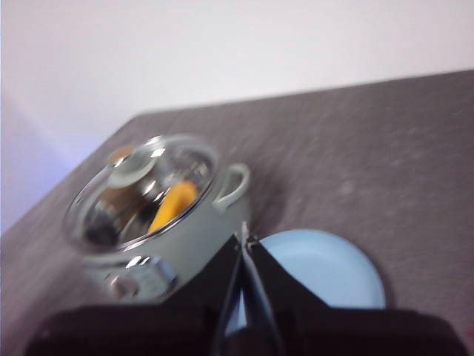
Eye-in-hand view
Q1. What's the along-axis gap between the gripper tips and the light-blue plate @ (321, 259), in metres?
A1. 0.24 metres

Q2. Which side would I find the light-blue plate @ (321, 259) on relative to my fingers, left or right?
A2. right

